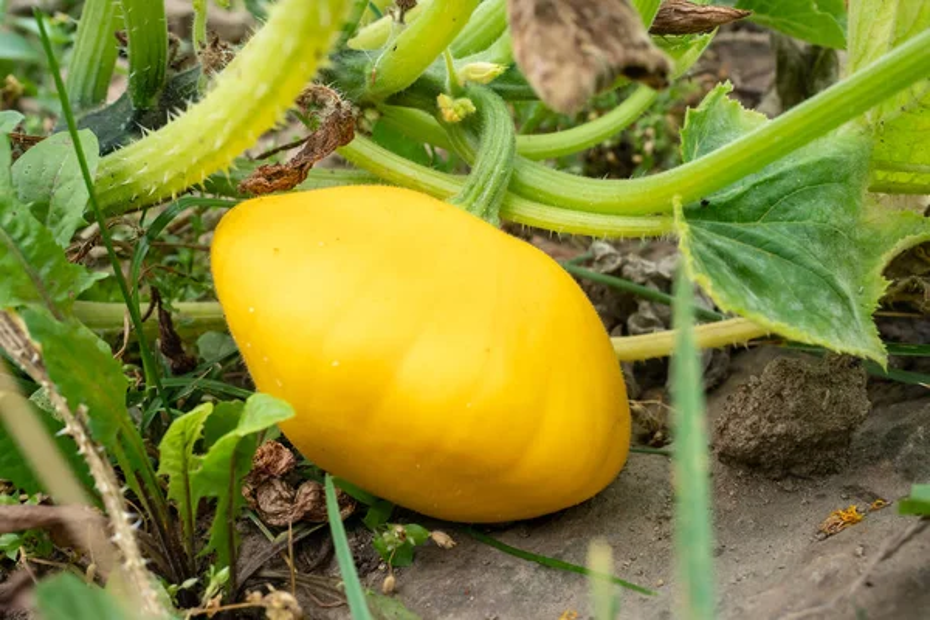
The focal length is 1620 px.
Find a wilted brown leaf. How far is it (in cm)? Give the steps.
Location: (313, 143)
Edges: (259, 194), (344, 101)
Apparent size = sqrt((344 - 259)^2 + (194 - 101)^2) = 126 px
True size ≈ 4.7 cm
Depth = focal length * true size / apparent size = 1620 * 4.7 / 126 = 60.4 cm
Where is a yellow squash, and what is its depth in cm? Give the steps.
Location: (423, 351)
Edges: (219, 227), (619, 468)
Apparent size = sqrt((619 - 219)^2 + (468 - 227)^2) = 467 px
True size ≈ 16.0 cm
Depth = focal length * true size / apparent size = 1620 * 16.0 / 467 = 55.5 cm
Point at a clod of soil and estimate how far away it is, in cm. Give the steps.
Location: (794, 417)
Edges: (716, 450), (864, 388)
Apparent size = sqrt((864 - 716)^2 + (450 - 388)^2) = 160 px
True size ≈ 6.0 cm
Depth = focal length * true size / apparent size = 1620 * 6.0 / 160 = 60.8 cm
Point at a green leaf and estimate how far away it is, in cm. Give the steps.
Location: (233, 470)
Edges: (205, 552), (261, 394)
Apparent size = sqrt((261 - 205)^2 + (552 - 394)^2) = 168 px
True size ≈ 5.5 cm
Depth = focal length * true size / apparent size = 1620 * 5.5 / 168 = 53.0 cm
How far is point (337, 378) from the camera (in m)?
0.538
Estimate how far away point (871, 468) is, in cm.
59.9
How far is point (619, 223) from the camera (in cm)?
61.6
